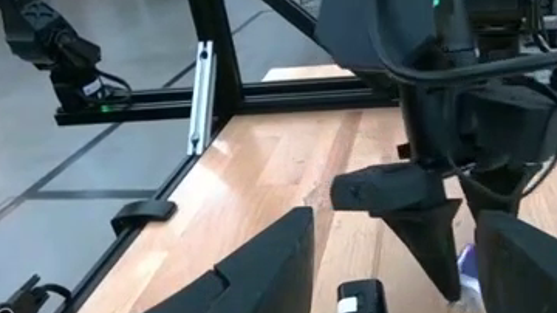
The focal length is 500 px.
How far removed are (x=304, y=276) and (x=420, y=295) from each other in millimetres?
284

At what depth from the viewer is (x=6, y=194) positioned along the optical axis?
2497mm

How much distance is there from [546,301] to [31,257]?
2.179 metres

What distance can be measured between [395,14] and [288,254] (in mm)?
183

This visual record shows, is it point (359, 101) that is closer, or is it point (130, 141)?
point (359, 101)

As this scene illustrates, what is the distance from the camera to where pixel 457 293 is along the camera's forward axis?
0.309 meters

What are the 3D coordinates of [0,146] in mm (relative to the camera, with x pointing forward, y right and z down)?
(3040, -1552, -61)

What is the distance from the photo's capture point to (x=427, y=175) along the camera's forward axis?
0.884 ft

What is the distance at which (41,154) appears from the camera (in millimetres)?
2849

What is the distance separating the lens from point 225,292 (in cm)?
6.9

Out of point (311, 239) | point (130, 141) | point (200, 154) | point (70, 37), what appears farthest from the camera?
point (130, 141)

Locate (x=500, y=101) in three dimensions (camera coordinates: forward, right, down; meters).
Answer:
(0.262, 0.122, -0.030)

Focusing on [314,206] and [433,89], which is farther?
[314,206]

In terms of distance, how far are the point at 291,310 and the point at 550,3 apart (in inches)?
88.71

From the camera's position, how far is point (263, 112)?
684mm

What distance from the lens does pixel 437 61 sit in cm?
24.7

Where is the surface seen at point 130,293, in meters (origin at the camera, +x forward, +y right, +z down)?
(0.414, -0.114, 0.107)

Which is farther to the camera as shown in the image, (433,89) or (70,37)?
(70,37)

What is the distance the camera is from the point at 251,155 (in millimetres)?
583

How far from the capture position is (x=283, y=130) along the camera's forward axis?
0.625m

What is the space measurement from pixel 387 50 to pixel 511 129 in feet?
0.279

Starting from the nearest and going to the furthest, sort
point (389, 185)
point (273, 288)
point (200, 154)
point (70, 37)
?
point (273, 288) → point (389, 185) → point (200, 154) → point (70, 37)

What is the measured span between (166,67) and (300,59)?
890mm
